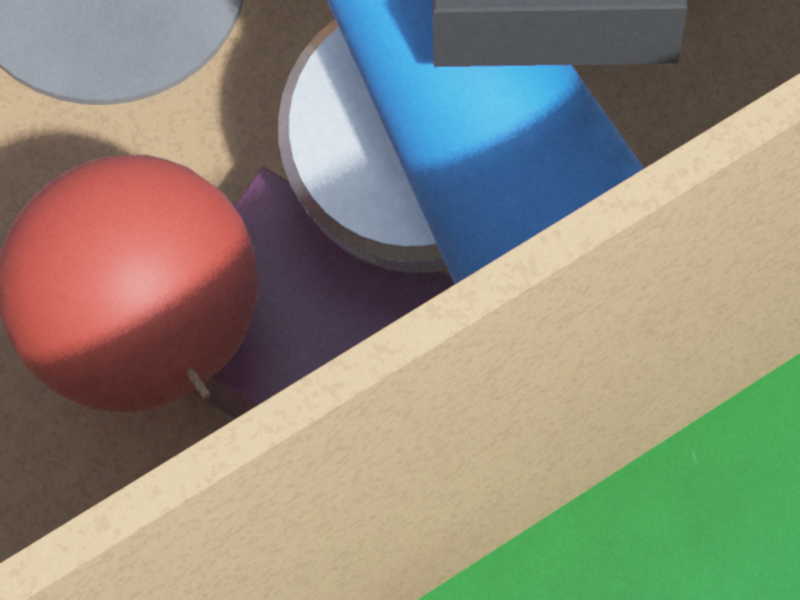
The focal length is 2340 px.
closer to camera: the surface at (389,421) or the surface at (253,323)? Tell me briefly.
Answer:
the surface at (389,421)
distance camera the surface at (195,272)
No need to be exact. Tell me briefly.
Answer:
About 68 centimetres from the camera.
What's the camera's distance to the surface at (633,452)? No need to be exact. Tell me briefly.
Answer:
The depth is 75 centimetres.
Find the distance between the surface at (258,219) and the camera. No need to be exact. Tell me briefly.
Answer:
Its depth is about 76 centimetres.
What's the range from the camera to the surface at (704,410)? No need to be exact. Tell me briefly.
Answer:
I'd say 76 centimetres.
